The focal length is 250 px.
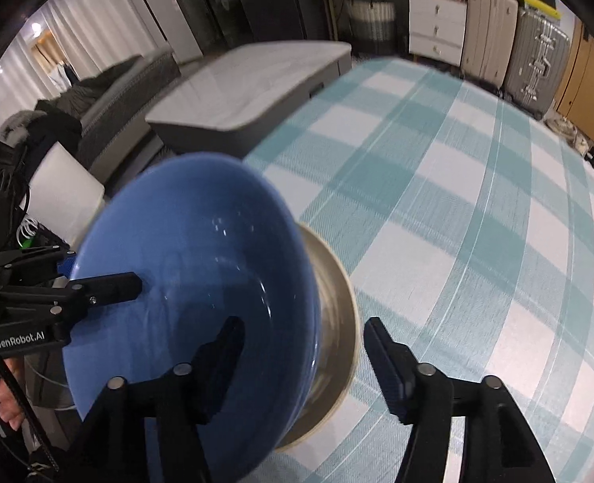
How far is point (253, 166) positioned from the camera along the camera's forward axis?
0.295 m

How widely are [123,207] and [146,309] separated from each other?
2.85 inches

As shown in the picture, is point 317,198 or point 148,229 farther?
point 317,198

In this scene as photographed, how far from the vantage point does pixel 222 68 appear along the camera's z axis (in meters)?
0.744

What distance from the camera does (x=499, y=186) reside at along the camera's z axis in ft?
0.711

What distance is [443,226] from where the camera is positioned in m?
0.211

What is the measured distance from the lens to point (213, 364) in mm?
75

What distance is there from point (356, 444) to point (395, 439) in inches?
1.29

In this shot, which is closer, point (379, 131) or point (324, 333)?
point (324, 333)

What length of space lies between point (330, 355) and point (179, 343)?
110 millimetres

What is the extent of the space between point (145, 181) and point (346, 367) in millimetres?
182

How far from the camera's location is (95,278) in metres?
0.104

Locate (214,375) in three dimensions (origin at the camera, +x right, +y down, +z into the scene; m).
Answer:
(-0.028, 0.045, 0.070)

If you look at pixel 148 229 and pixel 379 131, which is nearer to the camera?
pixel 148 229

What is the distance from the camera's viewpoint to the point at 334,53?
62.4cm

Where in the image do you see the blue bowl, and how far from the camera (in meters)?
[197, 264], 0.154 meters

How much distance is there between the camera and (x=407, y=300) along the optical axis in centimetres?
18.8

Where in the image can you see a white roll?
[66,189]

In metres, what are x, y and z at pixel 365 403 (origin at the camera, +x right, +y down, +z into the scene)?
(0.054, 0.128, 0.157)
